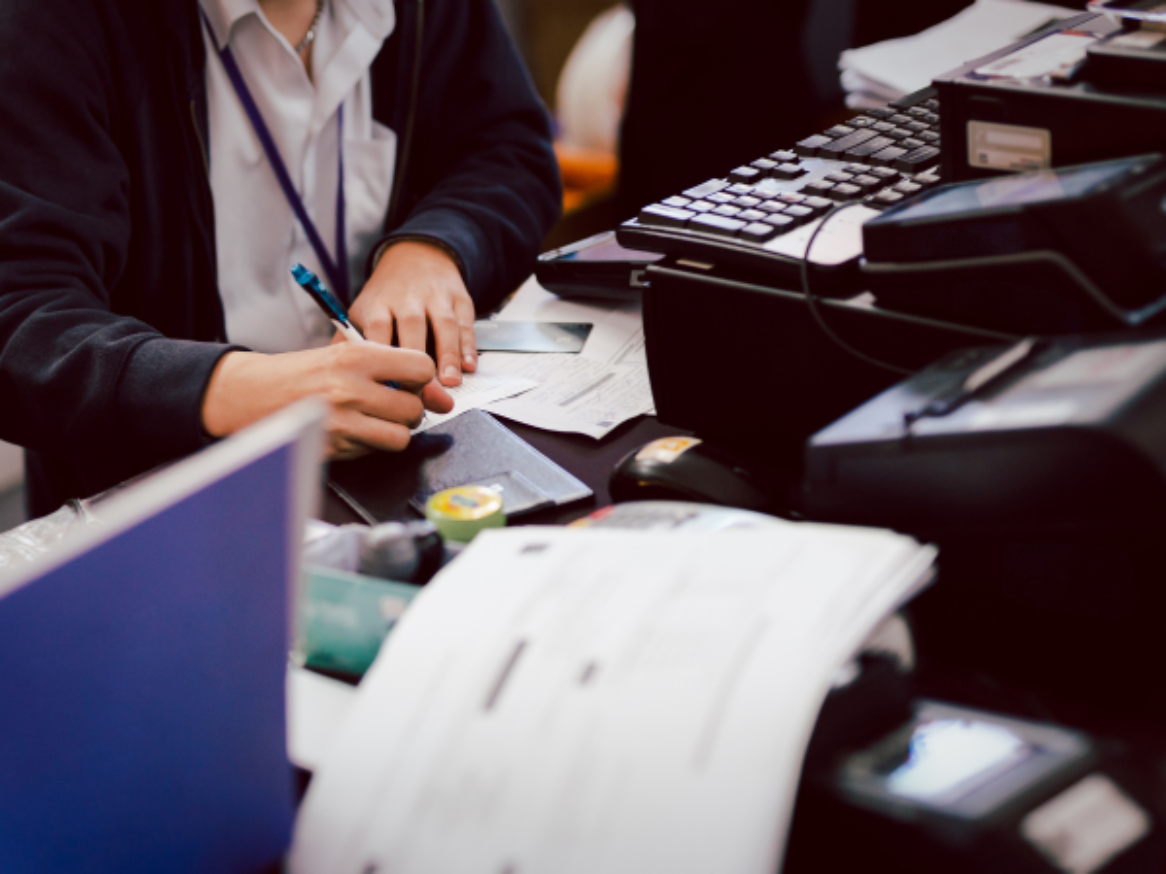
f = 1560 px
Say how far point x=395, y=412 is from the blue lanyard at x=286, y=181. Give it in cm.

37.9

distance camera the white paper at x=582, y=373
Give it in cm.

117.5

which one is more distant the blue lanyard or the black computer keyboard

blue lanyard

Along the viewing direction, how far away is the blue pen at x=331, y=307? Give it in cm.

116.4

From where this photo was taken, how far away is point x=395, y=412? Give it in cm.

107.0

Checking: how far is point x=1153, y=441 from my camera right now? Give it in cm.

75.9

